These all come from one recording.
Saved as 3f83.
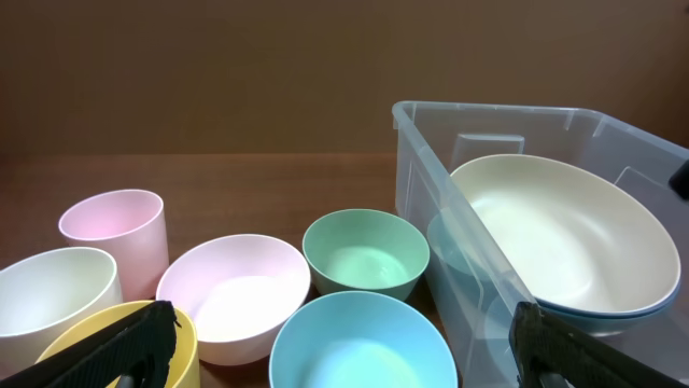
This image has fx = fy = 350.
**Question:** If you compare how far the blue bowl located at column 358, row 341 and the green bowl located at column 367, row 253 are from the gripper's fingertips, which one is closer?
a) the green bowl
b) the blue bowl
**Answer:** b

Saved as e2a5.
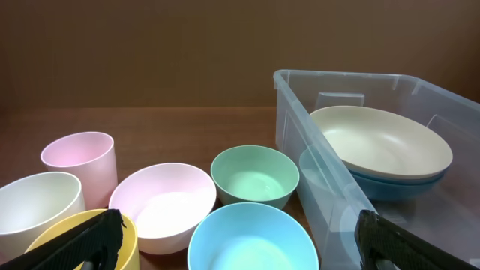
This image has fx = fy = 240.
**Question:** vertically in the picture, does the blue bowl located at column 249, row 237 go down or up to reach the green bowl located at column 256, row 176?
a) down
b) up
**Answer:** b

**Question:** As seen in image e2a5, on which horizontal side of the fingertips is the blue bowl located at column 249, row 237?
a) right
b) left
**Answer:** a

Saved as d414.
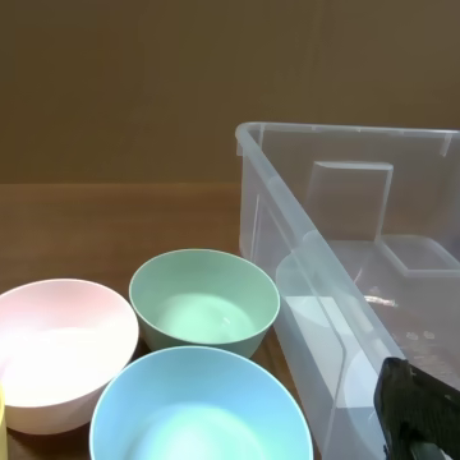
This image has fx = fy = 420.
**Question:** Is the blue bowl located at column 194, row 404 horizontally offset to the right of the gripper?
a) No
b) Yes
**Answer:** b

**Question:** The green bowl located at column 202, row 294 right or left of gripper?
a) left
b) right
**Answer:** b

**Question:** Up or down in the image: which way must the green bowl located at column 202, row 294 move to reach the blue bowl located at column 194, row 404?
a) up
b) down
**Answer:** b

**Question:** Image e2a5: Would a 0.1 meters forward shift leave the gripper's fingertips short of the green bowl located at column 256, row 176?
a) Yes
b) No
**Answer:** a

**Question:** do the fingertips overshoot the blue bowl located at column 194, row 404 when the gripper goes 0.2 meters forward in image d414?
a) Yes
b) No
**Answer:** a

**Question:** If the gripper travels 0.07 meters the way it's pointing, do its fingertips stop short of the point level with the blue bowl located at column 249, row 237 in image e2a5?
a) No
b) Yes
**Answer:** b

